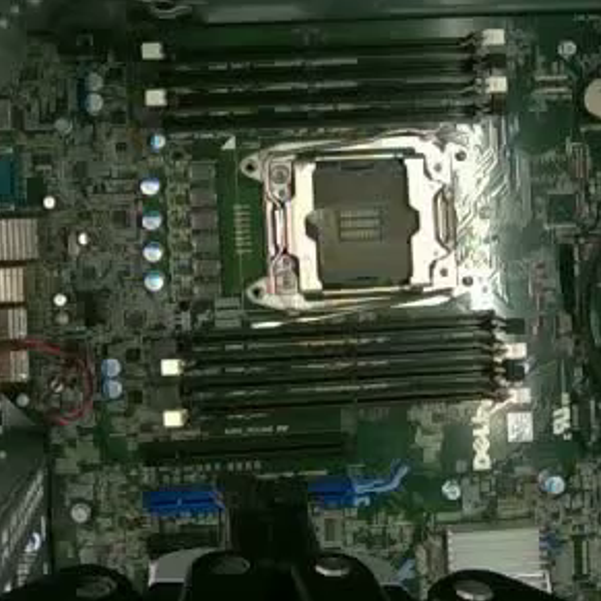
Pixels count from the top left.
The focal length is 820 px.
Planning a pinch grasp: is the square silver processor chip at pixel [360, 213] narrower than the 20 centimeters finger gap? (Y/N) Y.
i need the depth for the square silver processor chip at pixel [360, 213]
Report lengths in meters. ~0.360 meters.
